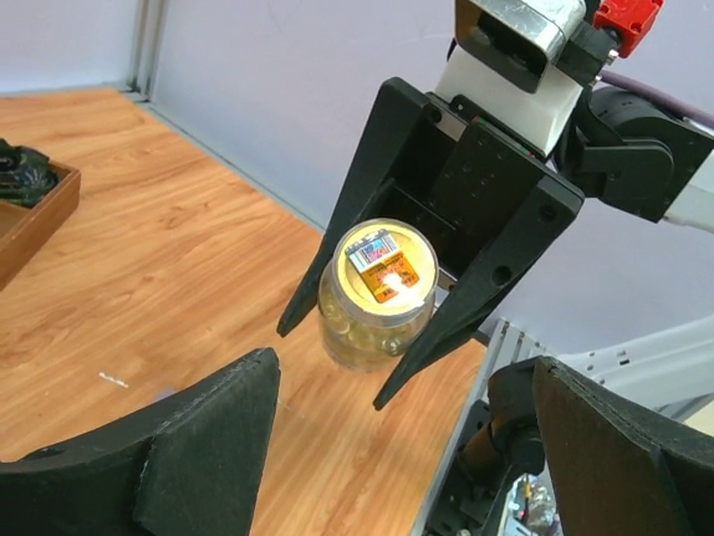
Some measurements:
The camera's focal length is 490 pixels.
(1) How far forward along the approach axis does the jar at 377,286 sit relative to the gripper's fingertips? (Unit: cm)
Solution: Around 3.5 centimetres to go.
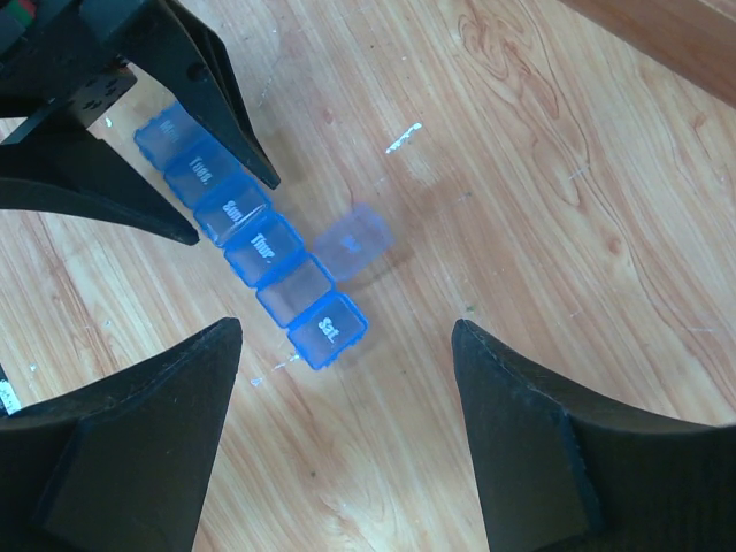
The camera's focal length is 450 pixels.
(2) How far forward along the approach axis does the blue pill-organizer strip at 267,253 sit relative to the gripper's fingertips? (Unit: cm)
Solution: Around 8.7 centimetres to go.
